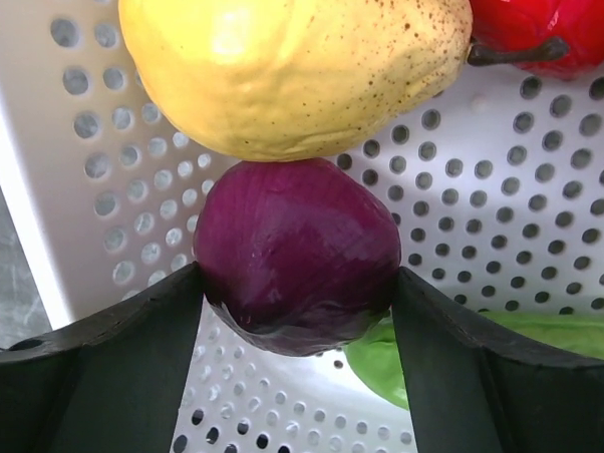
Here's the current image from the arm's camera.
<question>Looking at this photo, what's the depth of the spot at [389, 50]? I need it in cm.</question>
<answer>About 8.4 cm.</answer>
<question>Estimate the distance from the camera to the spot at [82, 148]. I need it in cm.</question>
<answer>About 10.8 cm.</answer>
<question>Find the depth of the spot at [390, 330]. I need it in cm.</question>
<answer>About 9.8 cm.</answer>
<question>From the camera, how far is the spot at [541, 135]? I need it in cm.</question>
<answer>About 13.8 cm.</answer>
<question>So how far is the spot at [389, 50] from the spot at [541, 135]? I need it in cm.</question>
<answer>About 8.6 cm.</answer>
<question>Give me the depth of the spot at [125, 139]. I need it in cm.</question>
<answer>About 12.2 cm.</answer>
